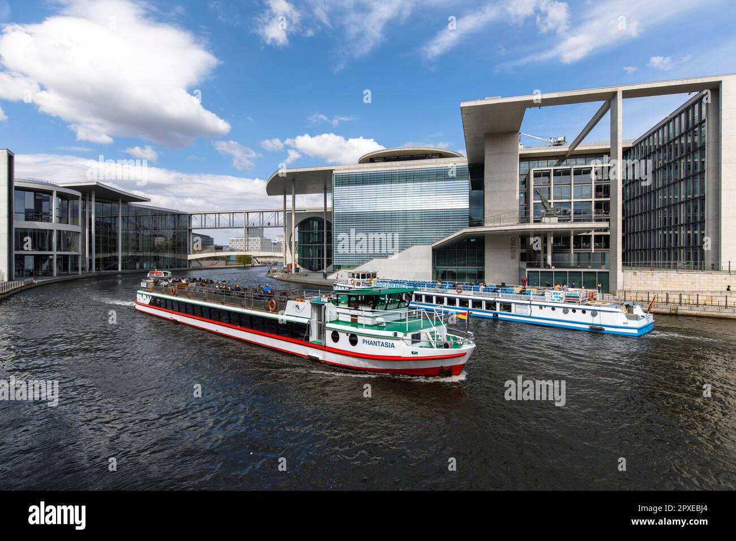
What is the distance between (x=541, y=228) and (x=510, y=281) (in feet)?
35.1

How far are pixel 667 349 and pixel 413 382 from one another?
59.4ft

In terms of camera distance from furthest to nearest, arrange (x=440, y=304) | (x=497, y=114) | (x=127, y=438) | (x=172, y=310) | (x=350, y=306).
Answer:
1. (x=497, y=114)
2. (x=440, y=304)
3. (x=172, y=310)
4. (x=350, y=306)
5. (x=127, y=438)

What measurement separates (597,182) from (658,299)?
33467mm

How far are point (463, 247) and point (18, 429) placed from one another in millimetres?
54902

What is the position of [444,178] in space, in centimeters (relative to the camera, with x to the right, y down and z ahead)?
(1360, -1632, 6372)

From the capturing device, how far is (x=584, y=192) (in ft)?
210

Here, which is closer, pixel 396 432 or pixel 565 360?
pixel 396 432

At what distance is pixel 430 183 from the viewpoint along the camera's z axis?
6469 cm

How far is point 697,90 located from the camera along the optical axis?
4291 centimetres

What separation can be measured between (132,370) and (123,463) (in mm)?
10003

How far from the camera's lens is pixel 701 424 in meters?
13.4

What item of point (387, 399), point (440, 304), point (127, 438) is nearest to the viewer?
point (127, 438)

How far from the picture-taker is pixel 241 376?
61.9 feet

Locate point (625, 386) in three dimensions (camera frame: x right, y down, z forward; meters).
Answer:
(12.29, 5.55, 17.12)

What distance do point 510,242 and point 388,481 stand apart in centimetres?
4928

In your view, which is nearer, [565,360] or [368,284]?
[565,360]

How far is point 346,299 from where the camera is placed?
2128 cm

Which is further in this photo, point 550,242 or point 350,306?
point 550,242

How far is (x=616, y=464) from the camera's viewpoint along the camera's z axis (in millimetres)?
10953

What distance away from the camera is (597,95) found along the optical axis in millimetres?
44125

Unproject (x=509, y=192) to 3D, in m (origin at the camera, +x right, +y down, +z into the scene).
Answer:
(21.70, -12.04, 55.19)

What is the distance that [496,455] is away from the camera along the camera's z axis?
11391 mm
